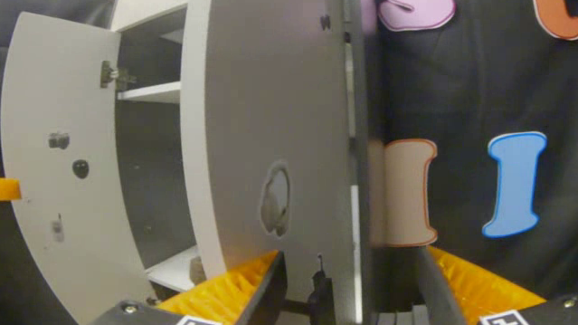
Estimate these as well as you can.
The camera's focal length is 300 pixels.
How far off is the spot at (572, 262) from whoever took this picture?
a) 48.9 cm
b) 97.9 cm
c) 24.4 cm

a

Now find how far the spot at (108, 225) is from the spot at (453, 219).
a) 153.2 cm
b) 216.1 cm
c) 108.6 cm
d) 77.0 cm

d

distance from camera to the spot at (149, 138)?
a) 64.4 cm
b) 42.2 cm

a

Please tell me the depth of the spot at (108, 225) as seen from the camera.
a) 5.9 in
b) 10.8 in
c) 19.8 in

c

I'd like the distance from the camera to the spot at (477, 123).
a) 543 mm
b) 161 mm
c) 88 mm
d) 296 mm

a

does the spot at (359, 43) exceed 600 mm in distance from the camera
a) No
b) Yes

a

